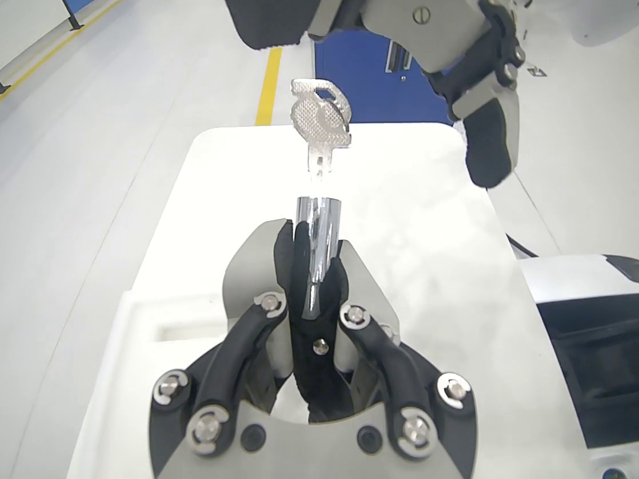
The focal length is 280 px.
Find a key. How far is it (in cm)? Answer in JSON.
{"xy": [320, 119], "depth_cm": 11.7}
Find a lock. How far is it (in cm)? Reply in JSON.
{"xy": [319, 225], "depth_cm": 10.8}
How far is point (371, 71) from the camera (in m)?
1.026
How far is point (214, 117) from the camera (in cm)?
172.6
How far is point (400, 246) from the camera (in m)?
0.440
